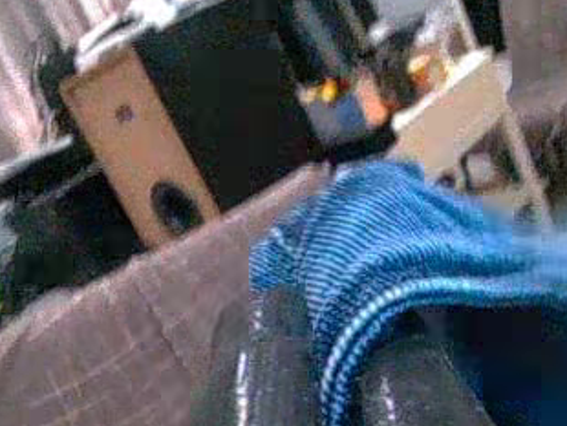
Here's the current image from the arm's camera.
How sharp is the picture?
The picture is blurry and grainy, with little fine detail in the background.

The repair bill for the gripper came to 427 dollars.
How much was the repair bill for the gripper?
The repair bill was 427 dollars.

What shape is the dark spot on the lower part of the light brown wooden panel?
Round or oval

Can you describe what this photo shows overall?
A gripper is close to a piece of blue striped fabric, with a brownish quilted-looking surface beside it. Behind them are a wooden-fronted box that looks like a speaker, a pale shelf or stand, and some cluttered items. The whole view is tilted.

If you measured from the camera, would the blue garment near (x=395, y=247) or the spot at (x=363, y=75) be closer?
The blue garment near (x=395, y=247), by the look of it.

